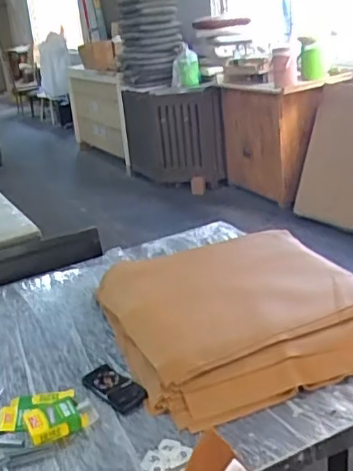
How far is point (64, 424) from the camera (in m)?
1.177
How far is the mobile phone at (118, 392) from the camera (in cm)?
127.3
